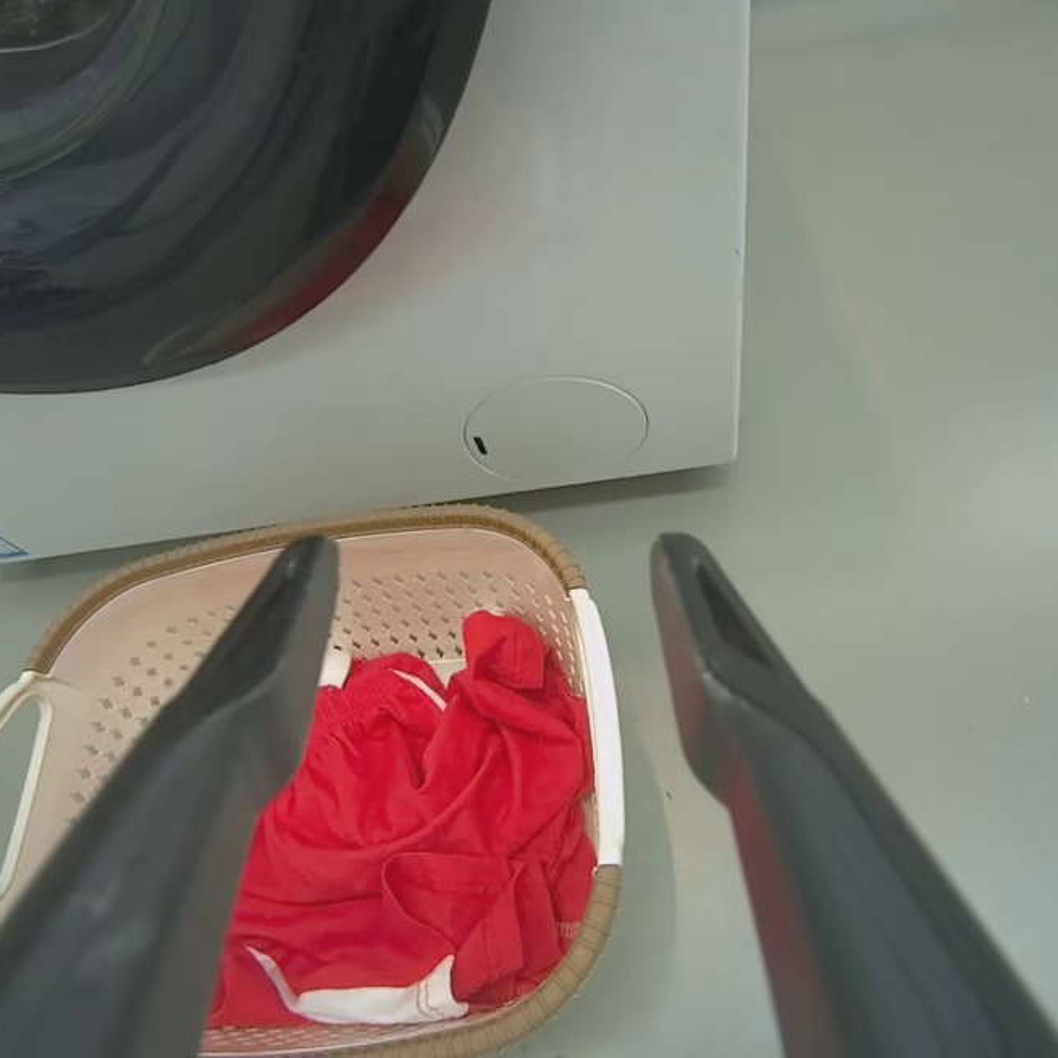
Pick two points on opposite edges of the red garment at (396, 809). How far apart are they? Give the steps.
Physical size ≈ 16.9 cm
Edges: (390, 657), (405, 986)
Apparent size = √((405 - 390)² + (986 - 657)²) = 329 px
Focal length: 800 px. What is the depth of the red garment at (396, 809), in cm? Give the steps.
Depth = focal length · physical size / apparent size = 800 · 16.9 / 329 = 41.1 cm
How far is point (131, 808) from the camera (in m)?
0.069
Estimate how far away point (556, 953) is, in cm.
37.1
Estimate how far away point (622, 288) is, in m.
0.391
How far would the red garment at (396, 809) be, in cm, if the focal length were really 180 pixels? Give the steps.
Depth = focal length · physical size / apparent size = 180 · 16.9 / 329 = 9.2 cm
